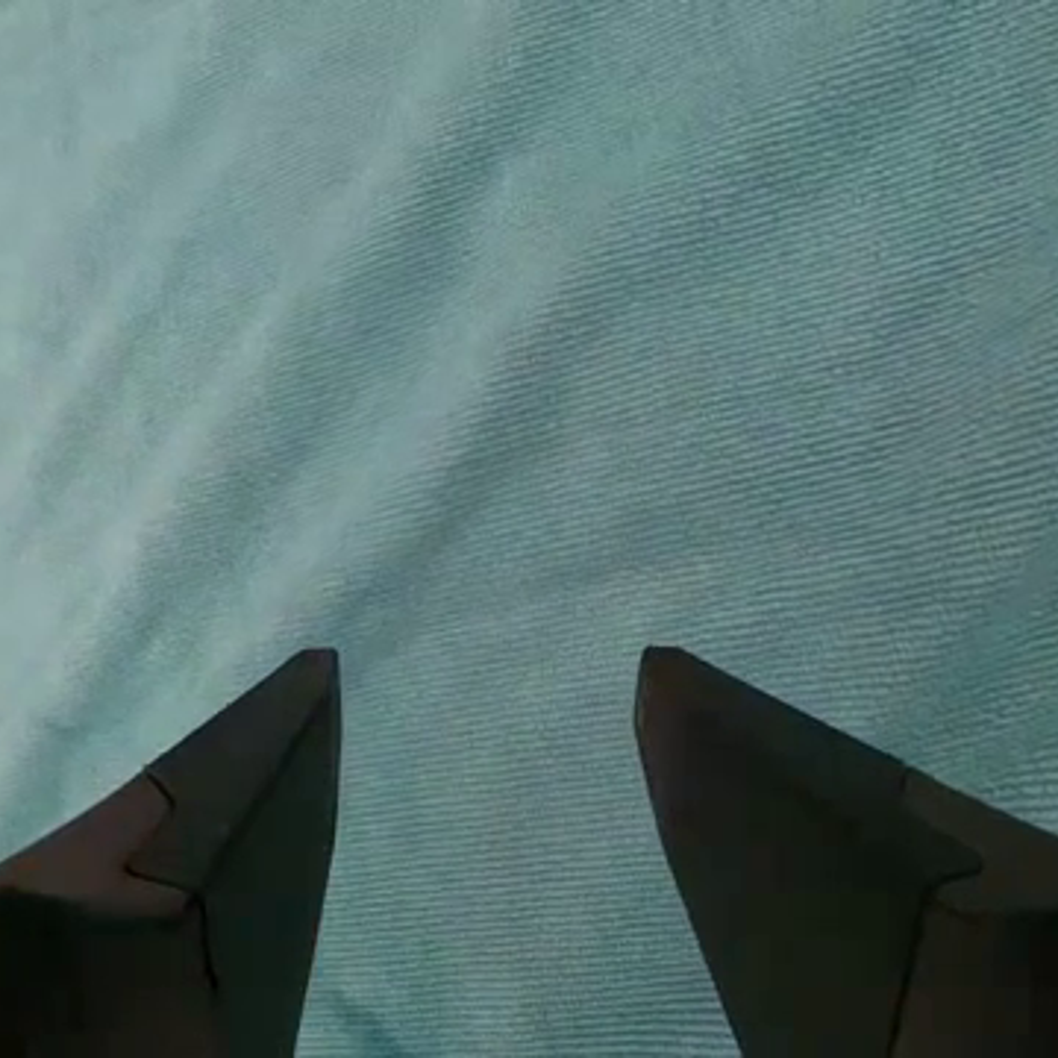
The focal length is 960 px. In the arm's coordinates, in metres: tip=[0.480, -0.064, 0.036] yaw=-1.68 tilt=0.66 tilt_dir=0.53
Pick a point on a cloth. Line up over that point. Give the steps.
Cloth: at (486, 339)
Spot straight below the gripper: (593, 691)
Offset right in the image ≈ -0.015 m
Offset up in the image ≈ 0.057 m
Image right, in the arm's axes = (cos(yaw), sin(yaw)) = (cos(-1.68), sin(-1.68)) = (-0.109, -0.994)
Image up, in the arm's axes = (-sin(yaw), cos(yaw)) = (0.994, -0.109)
Move = offset right × image right + offset up × image up = -0.015 × (-0.109, -0.994) + 0.057 × (0.994, -0.109) = (0.058, 0.009) m
Target = tip + move = (0.480, -0.064) + (0.058, 0.009) = (0.538, -0.055) m
Distance to move = √(0.058² + 0.009²) = 0.059 m
Already lined up (within 0.02 m)? 0.059 ≥ 0.02, so no
